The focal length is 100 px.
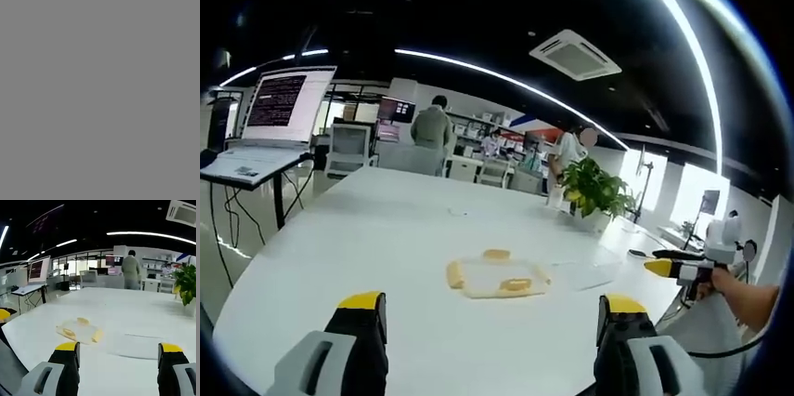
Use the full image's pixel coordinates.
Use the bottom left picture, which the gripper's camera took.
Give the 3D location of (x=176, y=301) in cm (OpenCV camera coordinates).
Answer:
(70.6, 2.6, 65.7)

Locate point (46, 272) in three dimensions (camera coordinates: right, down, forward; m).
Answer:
(-0.454, -0.221, 0.735)

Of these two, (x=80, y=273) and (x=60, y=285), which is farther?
(x=60, y=285)

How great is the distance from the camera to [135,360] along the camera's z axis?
0.21 meters

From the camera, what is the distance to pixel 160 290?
257.8cm

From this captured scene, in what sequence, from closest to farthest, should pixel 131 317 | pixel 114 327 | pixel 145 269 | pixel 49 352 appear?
1. pixel 49 352
2. pixel 114 327
3. pixel 131 317
4. pixel 145 269

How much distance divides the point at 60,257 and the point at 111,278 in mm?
5788

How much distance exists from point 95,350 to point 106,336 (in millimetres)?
79

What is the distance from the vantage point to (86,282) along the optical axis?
235.4 cm

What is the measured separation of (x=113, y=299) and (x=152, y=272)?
212.25 inches

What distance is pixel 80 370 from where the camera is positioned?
19.5 cm

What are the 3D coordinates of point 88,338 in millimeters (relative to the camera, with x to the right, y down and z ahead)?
(-38, 144, 323)

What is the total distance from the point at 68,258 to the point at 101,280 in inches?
208.04

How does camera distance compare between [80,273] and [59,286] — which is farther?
[59,286]

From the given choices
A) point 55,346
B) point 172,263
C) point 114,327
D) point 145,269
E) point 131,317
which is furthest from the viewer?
point 172,263

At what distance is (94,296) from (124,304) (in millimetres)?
327

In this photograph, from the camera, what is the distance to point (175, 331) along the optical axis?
11.46 inches

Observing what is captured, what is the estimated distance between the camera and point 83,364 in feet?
0.70

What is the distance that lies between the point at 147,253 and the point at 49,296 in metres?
5.66

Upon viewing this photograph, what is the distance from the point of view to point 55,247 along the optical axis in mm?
5332

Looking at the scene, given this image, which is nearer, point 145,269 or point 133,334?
point 133,334

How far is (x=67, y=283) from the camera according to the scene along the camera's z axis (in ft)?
15.82

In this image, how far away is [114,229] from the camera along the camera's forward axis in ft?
11.88
